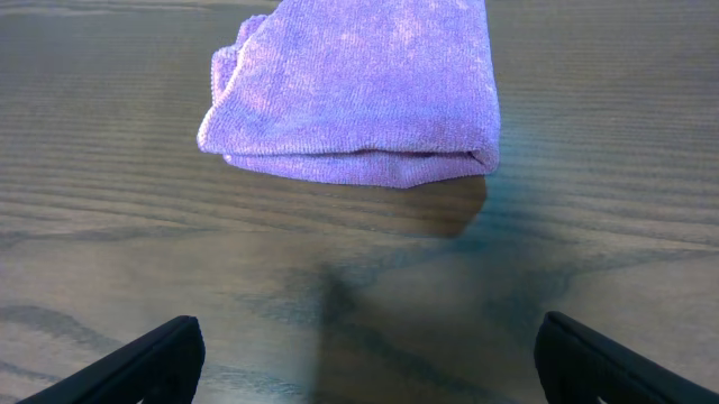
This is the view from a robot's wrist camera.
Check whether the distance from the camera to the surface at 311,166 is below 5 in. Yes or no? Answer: No
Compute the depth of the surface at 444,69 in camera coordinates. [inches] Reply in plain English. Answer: From where the picture was taken, the surface at 444,69 is about 7.1 in away.
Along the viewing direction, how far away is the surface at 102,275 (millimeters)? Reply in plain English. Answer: The estimated depth of the surface at 102,275 from the camera is 196 mm.
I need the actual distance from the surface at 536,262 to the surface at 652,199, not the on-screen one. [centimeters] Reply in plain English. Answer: A string stretched from the surface at 536,262 to the surface at 652,199 would measure 6.9 cm.
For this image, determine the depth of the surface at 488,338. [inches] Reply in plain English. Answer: The surface at 488,338 lies at roughly 6.4 in from the camera.
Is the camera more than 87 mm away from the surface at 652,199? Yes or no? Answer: Yes
